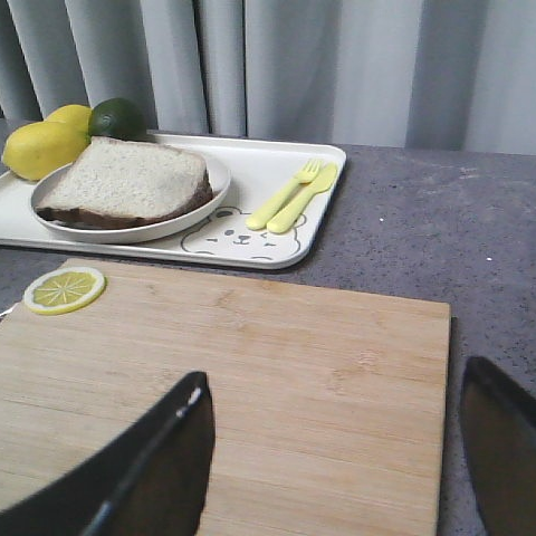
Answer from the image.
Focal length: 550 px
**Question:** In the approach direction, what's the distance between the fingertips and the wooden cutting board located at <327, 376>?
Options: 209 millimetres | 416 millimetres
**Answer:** 209 millimetres

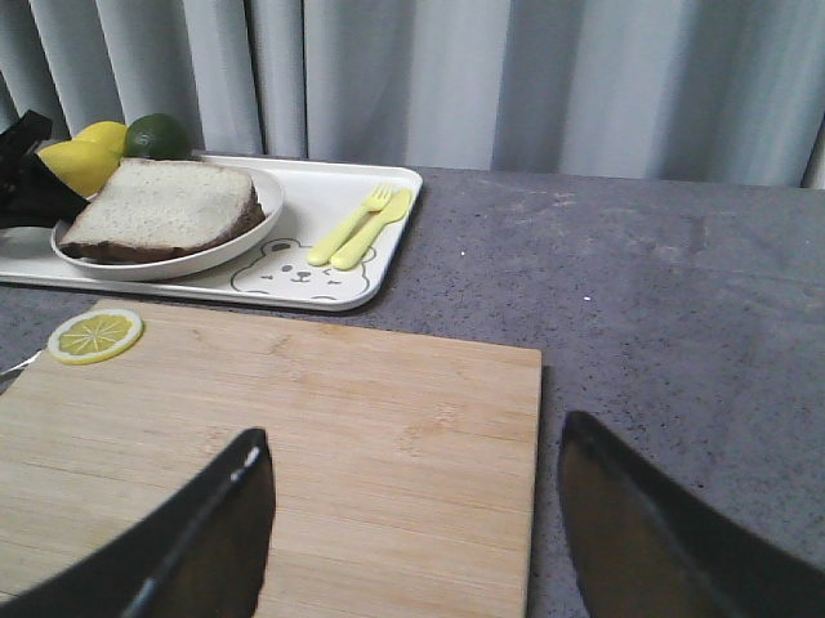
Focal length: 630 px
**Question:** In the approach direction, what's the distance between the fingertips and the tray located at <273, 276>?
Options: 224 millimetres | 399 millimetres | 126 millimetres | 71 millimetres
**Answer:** 399 millimetres

